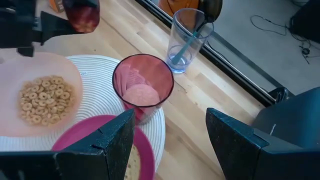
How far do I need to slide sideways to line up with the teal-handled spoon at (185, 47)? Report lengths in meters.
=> 0.048 right
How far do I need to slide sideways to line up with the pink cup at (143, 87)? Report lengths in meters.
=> 0.038 left
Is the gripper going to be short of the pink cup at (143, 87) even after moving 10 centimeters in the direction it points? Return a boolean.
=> true
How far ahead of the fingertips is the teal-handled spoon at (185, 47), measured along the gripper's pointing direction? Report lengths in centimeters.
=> 26.2
